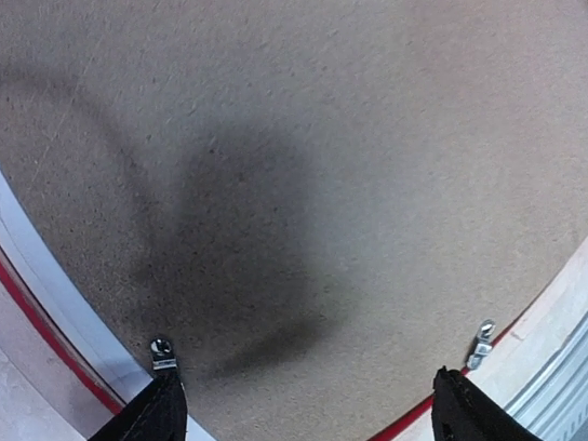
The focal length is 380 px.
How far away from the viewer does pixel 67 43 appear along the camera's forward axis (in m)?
0.09

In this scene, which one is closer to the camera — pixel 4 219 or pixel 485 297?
pixel 4 219

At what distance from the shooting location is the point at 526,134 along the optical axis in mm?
142

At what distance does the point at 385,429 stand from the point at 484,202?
105 millimetres

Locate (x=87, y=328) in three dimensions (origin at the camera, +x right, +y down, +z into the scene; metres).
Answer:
(-0.065, 0.034, 0.105)

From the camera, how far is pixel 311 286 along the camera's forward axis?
124mm

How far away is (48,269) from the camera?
3.90 inches

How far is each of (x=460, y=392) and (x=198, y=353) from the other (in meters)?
0.08

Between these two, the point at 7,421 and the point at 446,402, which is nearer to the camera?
the point at 446,402

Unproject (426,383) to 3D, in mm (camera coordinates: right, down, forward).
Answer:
(57, 71, 149)

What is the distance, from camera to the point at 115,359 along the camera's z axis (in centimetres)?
10.8

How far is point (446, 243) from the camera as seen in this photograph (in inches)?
5.44

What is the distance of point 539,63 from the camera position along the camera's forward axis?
0.463ft

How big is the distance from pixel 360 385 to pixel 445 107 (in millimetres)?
109

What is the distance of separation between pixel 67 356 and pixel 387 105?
0.436ft

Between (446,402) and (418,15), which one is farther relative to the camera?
(418,15)

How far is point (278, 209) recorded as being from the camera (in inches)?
4.57

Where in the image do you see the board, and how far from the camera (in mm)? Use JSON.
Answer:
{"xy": [312, 141], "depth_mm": 116}
